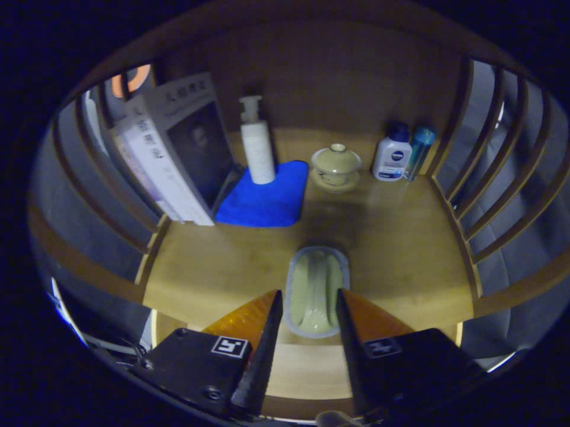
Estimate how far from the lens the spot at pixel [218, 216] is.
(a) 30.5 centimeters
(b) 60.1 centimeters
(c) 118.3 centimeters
a
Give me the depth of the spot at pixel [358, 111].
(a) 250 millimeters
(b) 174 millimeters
a
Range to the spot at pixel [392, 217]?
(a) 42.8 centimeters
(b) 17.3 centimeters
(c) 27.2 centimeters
c
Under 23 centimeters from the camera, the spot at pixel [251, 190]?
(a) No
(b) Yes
a
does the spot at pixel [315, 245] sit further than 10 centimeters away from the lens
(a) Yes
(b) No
a
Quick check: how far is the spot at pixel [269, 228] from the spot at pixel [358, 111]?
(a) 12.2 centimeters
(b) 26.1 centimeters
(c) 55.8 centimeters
b
